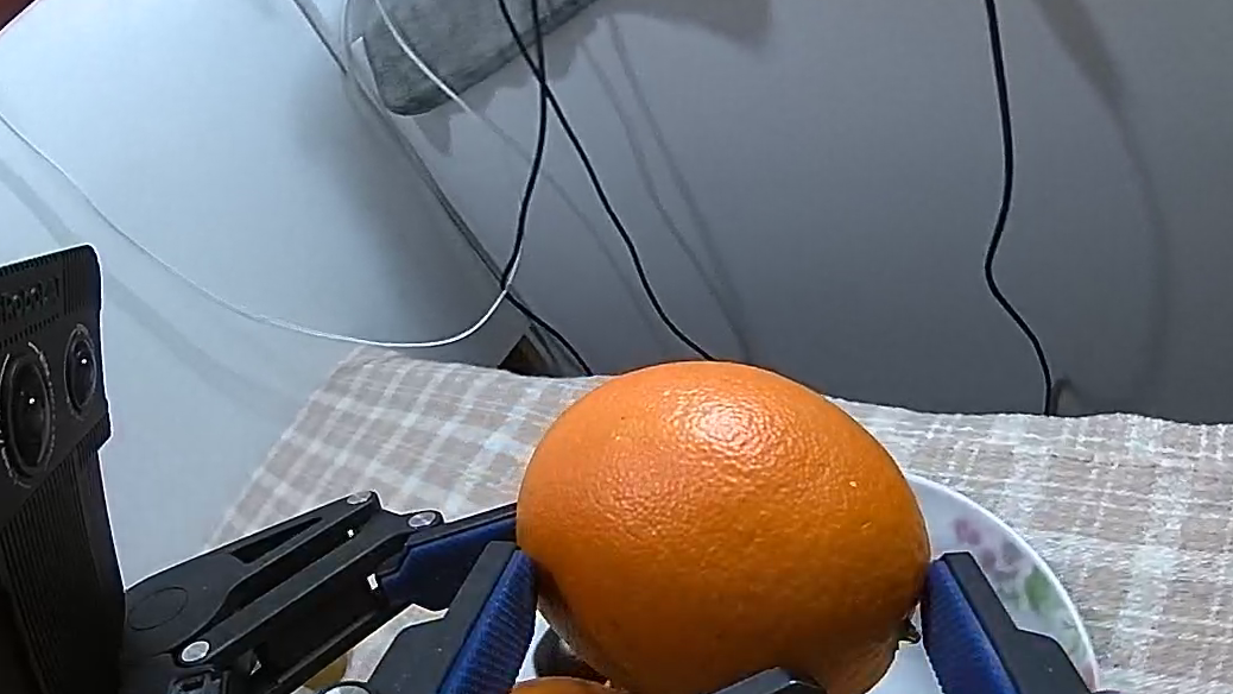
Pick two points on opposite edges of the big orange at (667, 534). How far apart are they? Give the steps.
Real size ~ 6.8 cm
Edge pixels: (517, 534), (925, 534)
Apparent size = 925 - 517 = 408 px
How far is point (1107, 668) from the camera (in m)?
0.166
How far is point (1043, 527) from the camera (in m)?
0.205
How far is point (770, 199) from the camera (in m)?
0.429
